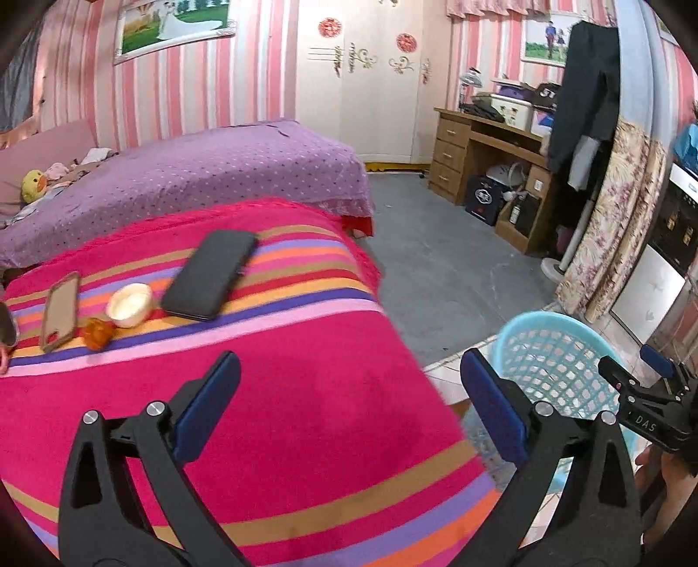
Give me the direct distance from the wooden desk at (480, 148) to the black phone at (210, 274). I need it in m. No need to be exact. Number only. 2.07
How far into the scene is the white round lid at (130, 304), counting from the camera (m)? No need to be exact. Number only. 0.24
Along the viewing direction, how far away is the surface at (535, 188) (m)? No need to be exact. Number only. 1.27
